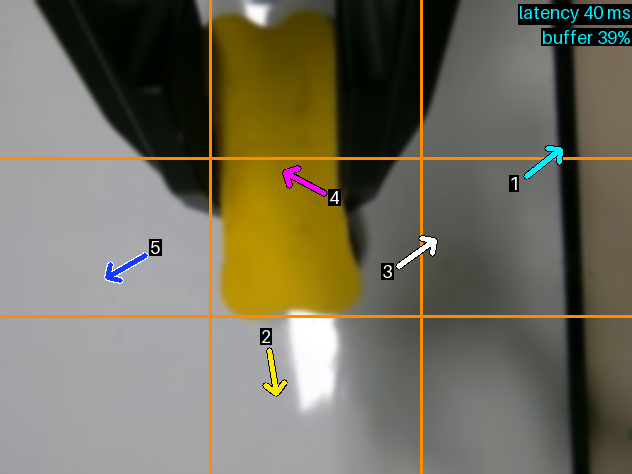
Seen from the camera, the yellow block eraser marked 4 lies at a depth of 8.3 centimetres.
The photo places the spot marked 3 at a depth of 10.8 centimetres.
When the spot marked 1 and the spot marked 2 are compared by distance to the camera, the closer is the spot marked 1.
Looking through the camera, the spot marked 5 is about 12.7 centimetres away.
